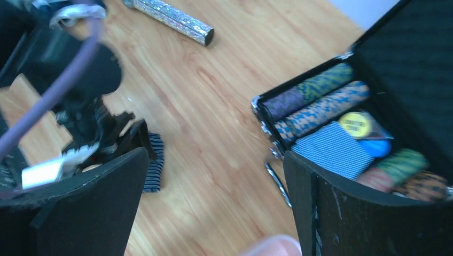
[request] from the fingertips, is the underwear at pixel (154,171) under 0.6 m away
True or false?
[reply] True.
